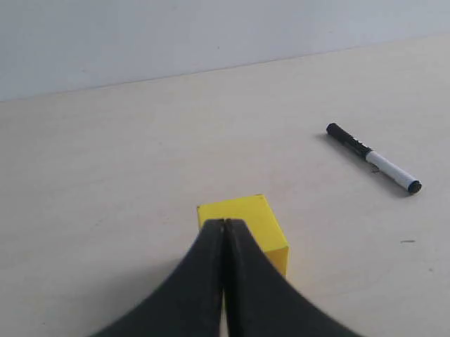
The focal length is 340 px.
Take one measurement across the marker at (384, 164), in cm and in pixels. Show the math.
Real size ≈ 14.5 cm
Endpoints: (329, 125), (418, 189)
Size in pixels = √((418 − 329)² + (189 − 125)²) = 110 px
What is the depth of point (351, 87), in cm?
60.8
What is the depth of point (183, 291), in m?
0.074
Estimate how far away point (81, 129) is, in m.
0.527
